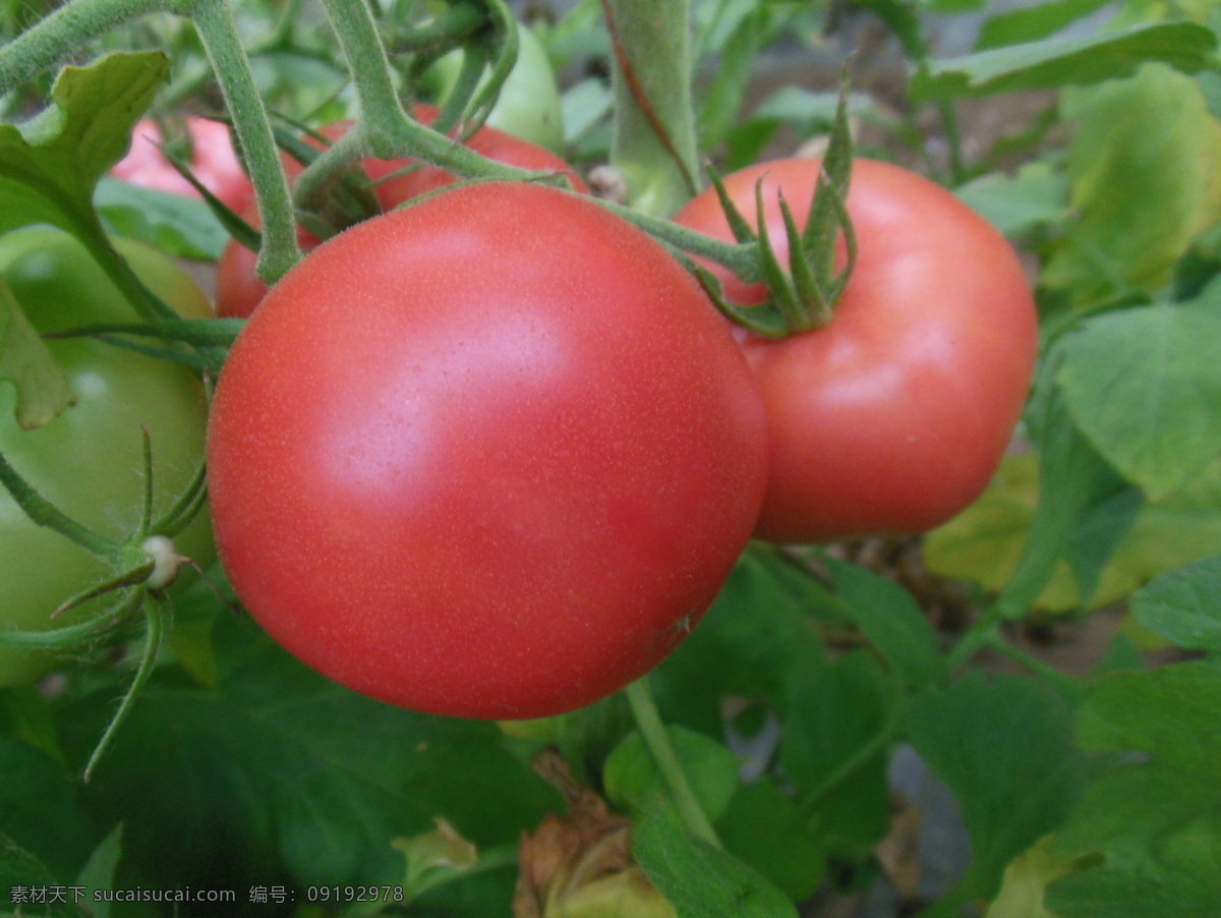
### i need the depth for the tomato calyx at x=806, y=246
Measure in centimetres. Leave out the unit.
22.2

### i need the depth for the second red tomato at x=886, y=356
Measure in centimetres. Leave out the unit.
22.8

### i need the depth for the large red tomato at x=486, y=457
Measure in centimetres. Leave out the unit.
18.0

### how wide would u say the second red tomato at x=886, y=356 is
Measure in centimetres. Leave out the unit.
6.5

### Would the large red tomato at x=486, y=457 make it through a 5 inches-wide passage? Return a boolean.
true

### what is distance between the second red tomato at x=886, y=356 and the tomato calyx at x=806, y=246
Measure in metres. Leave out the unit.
0.024

